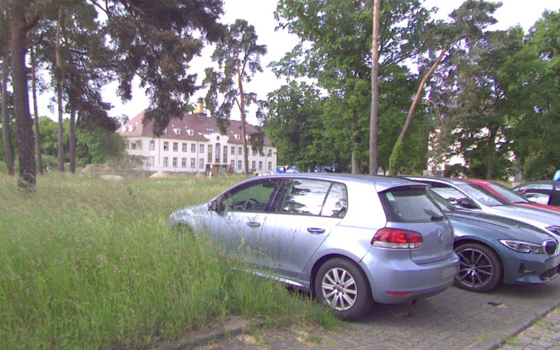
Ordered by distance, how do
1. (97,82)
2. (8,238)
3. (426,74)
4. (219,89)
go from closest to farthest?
(8,238) < (97,82) < (426,74) < (219,89)

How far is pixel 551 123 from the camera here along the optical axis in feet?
197

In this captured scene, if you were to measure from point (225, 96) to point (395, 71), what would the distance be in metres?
22.5

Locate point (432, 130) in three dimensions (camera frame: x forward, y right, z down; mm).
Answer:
(54110, 16379, -4685)

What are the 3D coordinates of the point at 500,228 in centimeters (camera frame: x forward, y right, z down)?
(667, 285, 68)

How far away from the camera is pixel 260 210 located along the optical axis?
5.70m

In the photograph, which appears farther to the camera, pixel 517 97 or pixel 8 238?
pixel 517 97

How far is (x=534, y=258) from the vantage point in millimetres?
6489

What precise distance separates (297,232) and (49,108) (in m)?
8.75

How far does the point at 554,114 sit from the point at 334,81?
38052 mm

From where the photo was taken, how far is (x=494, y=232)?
21.7ft

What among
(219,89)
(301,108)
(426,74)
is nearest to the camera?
(426,74)

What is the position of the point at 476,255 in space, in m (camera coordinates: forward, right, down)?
(6.75, 2.59, 1.05)

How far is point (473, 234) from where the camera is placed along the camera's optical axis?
7170mm

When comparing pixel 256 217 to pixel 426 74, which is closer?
pixel 256 217

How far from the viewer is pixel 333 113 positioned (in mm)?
57379

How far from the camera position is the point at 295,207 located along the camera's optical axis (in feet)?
18.0

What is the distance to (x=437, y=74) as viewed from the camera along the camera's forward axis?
178ft

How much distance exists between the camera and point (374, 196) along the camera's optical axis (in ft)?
16.5

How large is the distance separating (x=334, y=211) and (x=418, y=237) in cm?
85

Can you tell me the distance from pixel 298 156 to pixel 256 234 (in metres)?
75.9

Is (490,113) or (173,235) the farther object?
(490,113)

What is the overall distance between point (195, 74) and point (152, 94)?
116 cm
